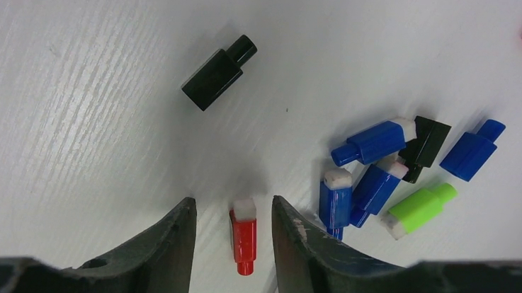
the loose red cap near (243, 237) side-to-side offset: right 0.5 centimeters
